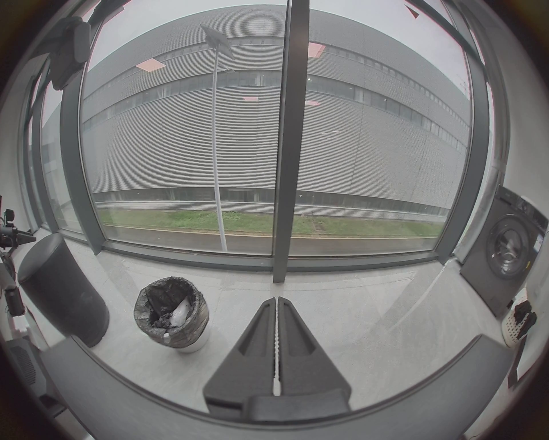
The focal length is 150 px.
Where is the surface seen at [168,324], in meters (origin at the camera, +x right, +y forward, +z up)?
(-0.339, 0.356, -0.331)

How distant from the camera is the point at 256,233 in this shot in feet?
2.670

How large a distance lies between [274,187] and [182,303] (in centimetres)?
62.4

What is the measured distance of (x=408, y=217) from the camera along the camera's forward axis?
773 mm

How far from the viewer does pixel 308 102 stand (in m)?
0.510

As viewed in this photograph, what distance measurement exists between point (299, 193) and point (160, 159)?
2.414 ft

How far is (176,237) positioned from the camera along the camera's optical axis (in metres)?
0.823

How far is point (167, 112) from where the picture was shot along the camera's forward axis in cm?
51.5

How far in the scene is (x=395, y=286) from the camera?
713 mm

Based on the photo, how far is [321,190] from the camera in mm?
696

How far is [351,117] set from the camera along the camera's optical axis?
1.741 feet

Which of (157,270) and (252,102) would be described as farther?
(157,270)

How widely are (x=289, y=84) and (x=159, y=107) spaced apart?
2.072ft

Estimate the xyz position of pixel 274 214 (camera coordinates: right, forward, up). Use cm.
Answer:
(0.2, 70.9, 3.1)

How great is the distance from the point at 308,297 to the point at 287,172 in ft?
1.951

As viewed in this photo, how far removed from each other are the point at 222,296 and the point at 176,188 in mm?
601

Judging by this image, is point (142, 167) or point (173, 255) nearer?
point (142, 167)

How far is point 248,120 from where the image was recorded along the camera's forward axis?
0.564m

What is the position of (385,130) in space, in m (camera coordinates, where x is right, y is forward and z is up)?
(0.539, 0.546, 0.436)

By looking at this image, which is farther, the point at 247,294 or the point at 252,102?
the point at 247,294

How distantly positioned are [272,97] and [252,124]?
5.77 inches
